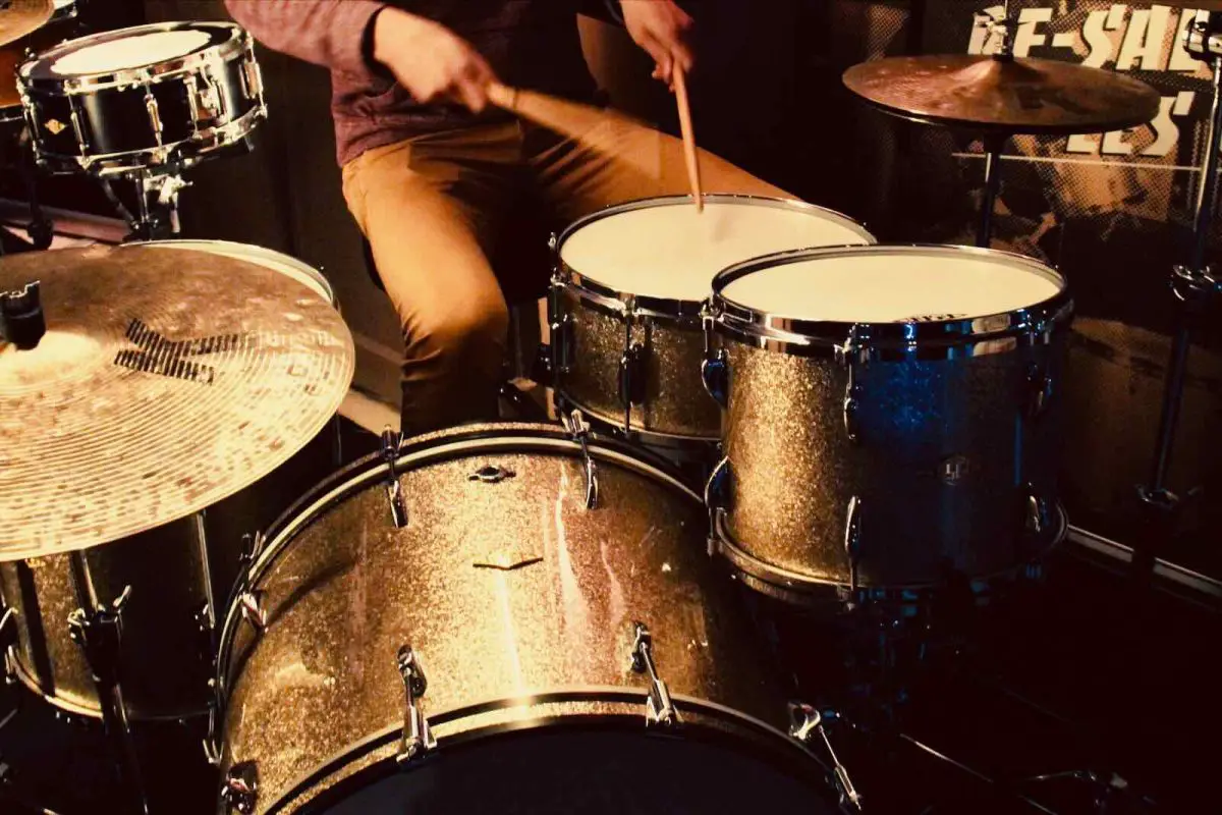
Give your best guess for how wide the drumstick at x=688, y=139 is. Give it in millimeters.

13 millimeters

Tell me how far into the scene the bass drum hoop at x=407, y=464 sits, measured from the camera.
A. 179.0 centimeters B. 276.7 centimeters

A. 179.0 centimeters

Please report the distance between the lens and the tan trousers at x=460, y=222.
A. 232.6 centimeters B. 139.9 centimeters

A. 232.6 centimeters

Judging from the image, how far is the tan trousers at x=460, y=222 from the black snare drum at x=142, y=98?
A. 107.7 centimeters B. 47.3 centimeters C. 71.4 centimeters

B. 47.3 centimeters

